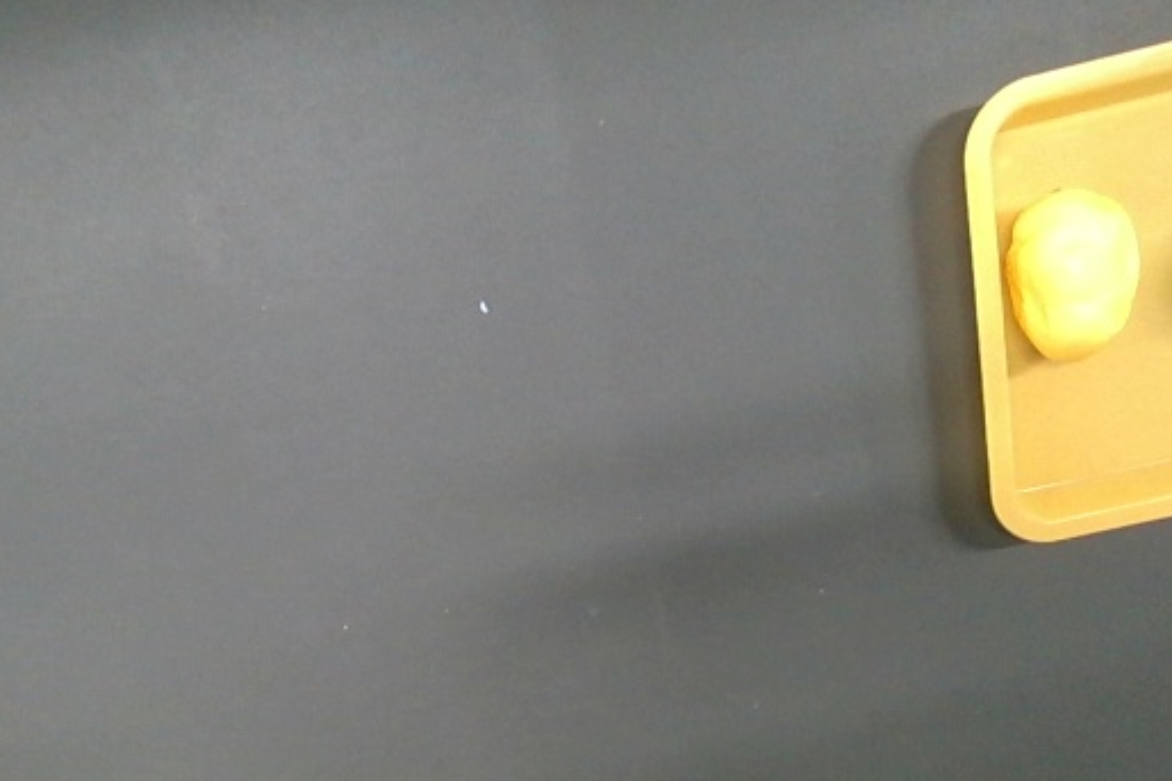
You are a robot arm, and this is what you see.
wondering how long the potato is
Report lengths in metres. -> A ruler laid along the potato would read about 0.092 m.
